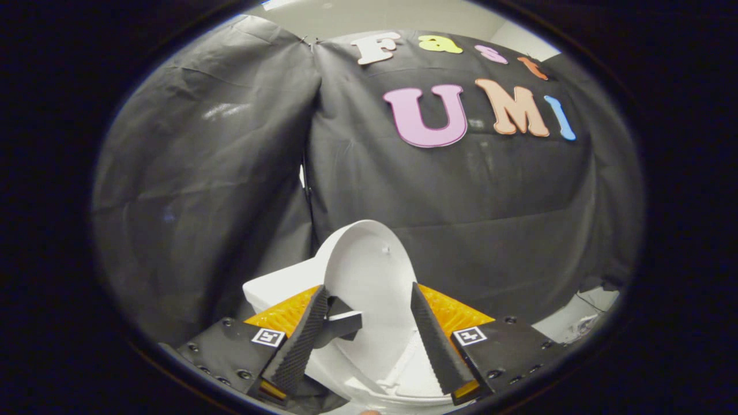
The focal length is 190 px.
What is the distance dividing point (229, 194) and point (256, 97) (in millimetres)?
379

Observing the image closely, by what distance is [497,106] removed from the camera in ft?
1.630

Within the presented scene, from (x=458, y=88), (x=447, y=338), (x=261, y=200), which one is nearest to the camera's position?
(x=447, y=338)

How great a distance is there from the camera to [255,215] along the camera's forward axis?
435 mm

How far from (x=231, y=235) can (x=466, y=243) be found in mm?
723

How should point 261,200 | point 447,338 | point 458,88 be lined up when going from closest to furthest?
1. point 447,338
2. point 261,200
3. point 458,88

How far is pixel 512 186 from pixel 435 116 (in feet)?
1.370

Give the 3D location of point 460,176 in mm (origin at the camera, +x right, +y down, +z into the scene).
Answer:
(309, -155, 601)

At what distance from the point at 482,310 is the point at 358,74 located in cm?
130.5

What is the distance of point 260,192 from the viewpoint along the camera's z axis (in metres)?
0.447

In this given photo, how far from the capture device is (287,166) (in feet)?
1.835

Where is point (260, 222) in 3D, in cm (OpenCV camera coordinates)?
(-30.7, 2.2, 45.3)

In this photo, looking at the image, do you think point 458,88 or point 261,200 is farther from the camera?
point 458,88

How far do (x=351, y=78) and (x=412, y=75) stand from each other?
0.268 m

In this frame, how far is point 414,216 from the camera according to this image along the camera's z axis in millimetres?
641

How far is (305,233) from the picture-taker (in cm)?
60.0

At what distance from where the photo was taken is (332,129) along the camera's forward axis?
653 millimetres

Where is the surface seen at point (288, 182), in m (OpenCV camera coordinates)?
(-0.280, -0.124, 0.575)

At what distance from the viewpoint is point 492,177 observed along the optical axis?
1.891 feet

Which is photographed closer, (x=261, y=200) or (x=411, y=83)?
(x=261, y=200)

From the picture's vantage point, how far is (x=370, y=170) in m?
0.651

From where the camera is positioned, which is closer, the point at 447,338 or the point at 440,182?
the point at 447,338

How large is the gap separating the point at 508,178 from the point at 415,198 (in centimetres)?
37.9
